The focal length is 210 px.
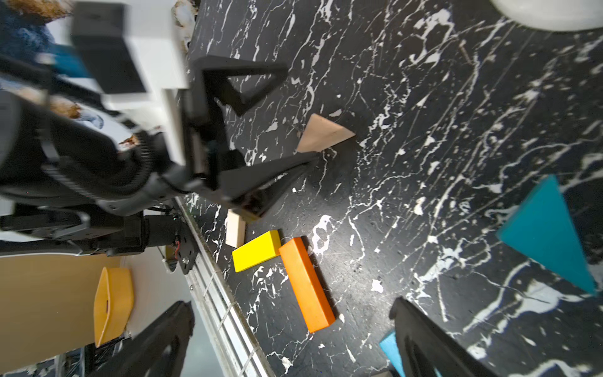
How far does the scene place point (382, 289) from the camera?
0.190 m

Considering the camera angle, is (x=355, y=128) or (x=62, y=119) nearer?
(x=62, y=119)

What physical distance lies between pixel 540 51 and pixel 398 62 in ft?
0.294

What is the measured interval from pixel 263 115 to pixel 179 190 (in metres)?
0.183

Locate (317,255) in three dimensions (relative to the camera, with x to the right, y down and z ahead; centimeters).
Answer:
(2.7, 6.8, 23.9)

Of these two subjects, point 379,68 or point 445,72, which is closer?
point 445,72

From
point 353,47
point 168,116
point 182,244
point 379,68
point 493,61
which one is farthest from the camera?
point 182,244

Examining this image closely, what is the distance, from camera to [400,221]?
0.184 metres

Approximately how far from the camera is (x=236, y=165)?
19.6 centimetres

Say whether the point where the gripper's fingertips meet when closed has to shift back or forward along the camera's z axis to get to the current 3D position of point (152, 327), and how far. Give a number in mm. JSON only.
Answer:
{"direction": "back", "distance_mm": 22}

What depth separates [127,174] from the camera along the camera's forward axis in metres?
0.164

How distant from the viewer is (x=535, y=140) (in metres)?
0.135

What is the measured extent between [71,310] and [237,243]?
0.961 meters

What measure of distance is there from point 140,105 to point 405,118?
0.197 m

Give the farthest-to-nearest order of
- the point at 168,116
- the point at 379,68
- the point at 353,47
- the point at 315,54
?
the point at 315,54 → the point at 353,47 → the point at 379,68 → the point at 168,116

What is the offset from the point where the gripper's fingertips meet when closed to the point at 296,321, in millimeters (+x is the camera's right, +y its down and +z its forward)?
(3, 95, 157)

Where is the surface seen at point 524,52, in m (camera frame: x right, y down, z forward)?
(0.155, -0.086, 0.141)

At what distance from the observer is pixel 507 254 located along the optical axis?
0.140 m

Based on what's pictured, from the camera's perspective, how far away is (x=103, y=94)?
0.346 feet

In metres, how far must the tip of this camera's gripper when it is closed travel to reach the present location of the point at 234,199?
0.082

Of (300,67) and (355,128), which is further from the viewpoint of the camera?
(300,67)

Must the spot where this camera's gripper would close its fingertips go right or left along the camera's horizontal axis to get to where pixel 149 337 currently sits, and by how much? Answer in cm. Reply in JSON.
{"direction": "left", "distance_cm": 4.7}

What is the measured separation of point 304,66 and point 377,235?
0.209 metres

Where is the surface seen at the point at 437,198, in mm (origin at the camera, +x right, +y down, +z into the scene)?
(115, 6, 167)

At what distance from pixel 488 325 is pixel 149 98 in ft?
0.819

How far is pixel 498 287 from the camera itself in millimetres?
142

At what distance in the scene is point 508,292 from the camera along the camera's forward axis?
0.455 ft
